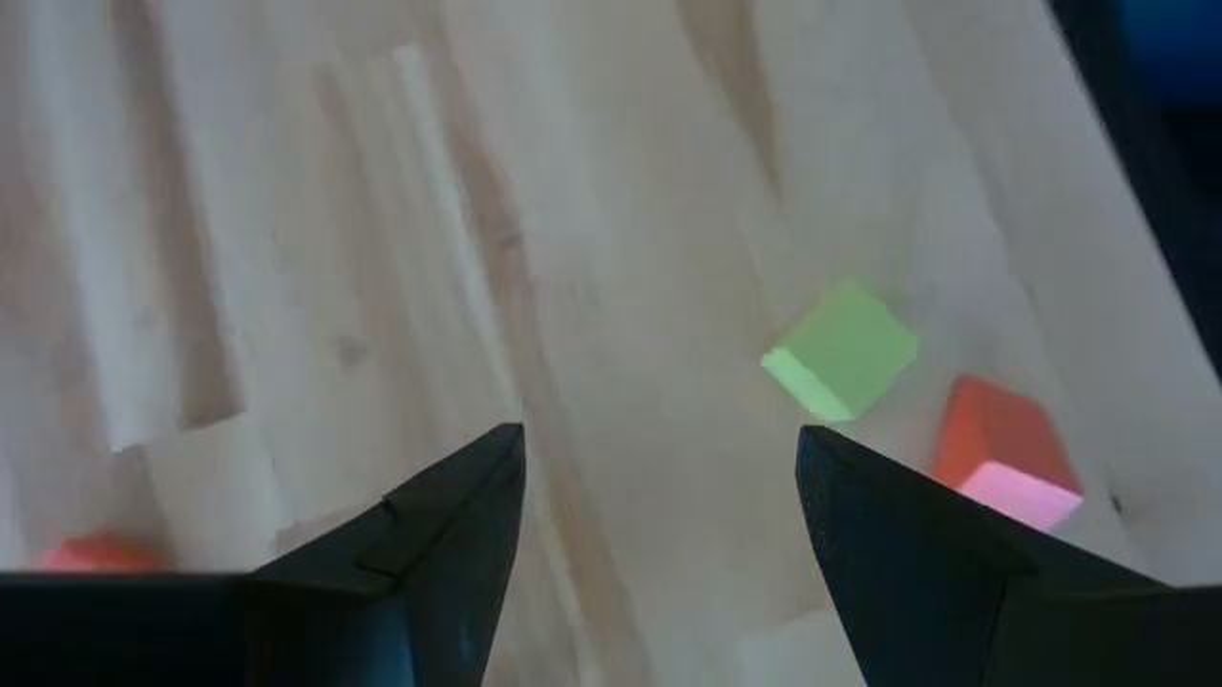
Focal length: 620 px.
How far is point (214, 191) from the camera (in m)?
0.215
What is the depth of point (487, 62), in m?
0.223
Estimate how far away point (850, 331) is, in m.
0.180
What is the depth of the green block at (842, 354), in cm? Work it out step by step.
True span ≈ 3.0 cm
Endpoints: (807, 319), (882, 394)
Span in the image = √((882 − 807)² + (394 − 319)²) = 106 px
Depth = focal length × true span / span in the image = 620 × 3.0 / 106 = 17.5 cm
